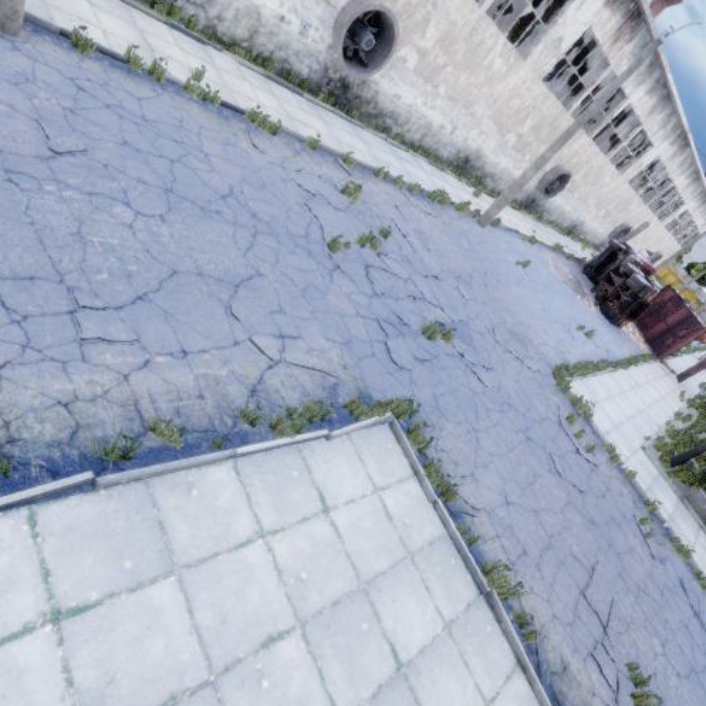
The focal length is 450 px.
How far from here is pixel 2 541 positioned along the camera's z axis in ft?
12.6

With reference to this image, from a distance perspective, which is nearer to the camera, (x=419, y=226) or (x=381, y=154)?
(x=419, y=226)

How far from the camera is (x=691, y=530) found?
1345cm

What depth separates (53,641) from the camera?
363 centimetres

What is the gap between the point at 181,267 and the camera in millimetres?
7126

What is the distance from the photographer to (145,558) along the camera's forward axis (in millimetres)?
4362

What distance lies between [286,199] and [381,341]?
13.3 feet

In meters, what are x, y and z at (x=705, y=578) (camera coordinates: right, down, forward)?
(9.52, 6.10, 11.46)

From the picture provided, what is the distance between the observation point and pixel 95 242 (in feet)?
21.2

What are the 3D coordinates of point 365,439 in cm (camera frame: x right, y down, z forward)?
(22, 139, 718)

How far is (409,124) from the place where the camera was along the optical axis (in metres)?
19.8

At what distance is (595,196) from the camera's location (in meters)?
33.7

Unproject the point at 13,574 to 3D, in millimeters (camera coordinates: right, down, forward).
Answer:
(-2712, 1786, 3759)

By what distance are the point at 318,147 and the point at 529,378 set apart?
9199 millimetres

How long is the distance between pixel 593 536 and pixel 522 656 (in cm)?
453

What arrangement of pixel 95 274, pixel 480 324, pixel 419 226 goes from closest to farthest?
pixel 95 274, pixel 480 324, pixel 419 226

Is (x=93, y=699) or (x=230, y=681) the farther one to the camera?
(x=230, y=681)

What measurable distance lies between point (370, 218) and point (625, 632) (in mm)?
11177

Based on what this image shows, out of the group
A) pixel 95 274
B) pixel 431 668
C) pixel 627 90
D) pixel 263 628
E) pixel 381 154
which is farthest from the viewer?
pixel 627 90

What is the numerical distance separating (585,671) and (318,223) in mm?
10074

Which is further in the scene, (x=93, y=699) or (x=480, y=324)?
(x=480, y=324)

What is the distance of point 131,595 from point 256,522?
1442 millimetres

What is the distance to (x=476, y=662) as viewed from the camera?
5777 millimetres
